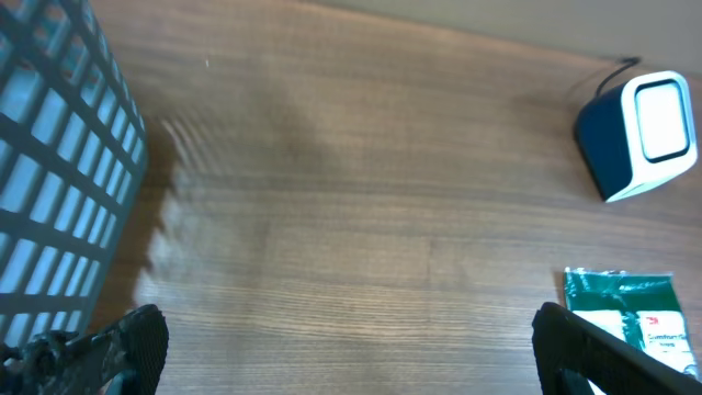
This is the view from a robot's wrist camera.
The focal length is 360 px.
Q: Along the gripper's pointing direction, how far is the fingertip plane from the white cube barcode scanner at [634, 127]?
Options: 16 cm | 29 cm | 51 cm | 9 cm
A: 29 cm
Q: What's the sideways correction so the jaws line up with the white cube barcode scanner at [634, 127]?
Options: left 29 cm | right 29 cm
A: right 29 cm
